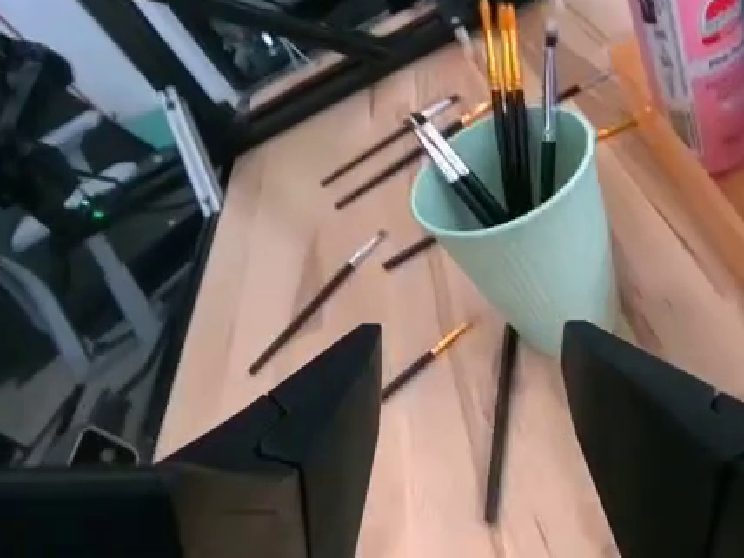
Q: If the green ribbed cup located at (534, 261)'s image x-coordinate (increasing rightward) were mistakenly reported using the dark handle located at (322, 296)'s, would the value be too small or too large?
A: too small
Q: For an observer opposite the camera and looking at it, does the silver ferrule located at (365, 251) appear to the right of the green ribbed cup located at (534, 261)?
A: yes
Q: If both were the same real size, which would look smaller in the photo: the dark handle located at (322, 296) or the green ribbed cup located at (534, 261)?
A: the dark handle
